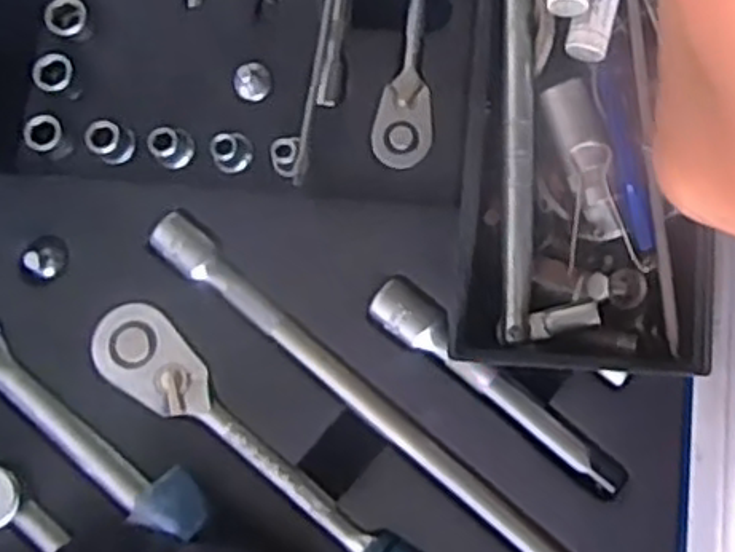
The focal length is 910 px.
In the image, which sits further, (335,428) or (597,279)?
(335,428)

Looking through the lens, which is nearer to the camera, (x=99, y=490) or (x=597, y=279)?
(x=597, y=279)

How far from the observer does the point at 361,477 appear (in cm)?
37.5

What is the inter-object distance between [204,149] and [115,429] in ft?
0.389

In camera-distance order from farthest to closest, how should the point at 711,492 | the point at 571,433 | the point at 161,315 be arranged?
the point at 161,315 > the point at 571,433 > the point at 711,492

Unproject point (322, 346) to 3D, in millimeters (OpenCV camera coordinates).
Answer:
(-16, 28, 386)

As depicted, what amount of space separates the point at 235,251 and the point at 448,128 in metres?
0.102

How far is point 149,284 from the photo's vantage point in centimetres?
40.1

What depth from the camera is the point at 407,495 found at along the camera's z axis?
1.217 feet

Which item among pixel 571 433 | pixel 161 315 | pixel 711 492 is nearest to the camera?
pixel 711 492

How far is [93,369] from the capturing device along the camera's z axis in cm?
40.1

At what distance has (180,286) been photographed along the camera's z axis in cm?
39.8

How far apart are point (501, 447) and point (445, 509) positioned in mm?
32

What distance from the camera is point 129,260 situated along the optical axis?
40.4cm

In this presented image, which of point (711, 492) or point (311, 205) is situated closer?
point (711, 492)

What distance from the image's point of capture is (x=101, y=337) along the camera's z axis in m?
0.401

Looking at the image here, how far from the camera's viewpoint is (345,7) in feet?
1.323

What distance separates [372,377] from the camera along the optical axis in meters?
0.378

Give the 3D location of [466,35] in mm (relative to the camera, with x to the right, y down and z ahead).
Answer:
(43, -105, 391)

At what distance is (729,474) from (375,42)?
229 mm

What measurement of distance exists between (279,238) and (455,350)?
100 mm

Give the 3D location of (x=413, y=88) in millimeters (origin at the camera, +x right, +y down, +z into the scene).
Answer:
(21, -81, 392)

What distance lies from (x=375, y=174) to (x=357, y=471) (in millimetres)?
120
